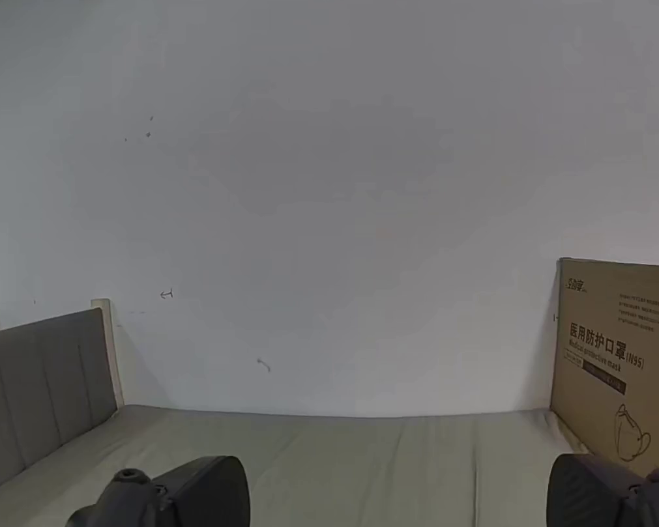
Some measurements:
Prompt: Depth reading at the point at (x=578, y=273)? [centimeters] Number only.
Response: 87.6

Prompt: Calculate the distance from the point at (x=578, y=273) to the point at (x=553, y=320). [centimeters] Number only.
Response: 19.2

Prompt: Which is nearest the camera out of the point at (x=152, y=45) and the point at (x=584, y=26)?
Response: point at (x=584, y=26)

Prompt: Depth reading at the point at (x=602, y=437)? [centimeters] Number only.
Response: 65.6

Prompt: What is the distance between the point at (x=602, y=437) and the point at (x=152, y=45), measured point to point? [centimeters] Number only.
Response: 189.4

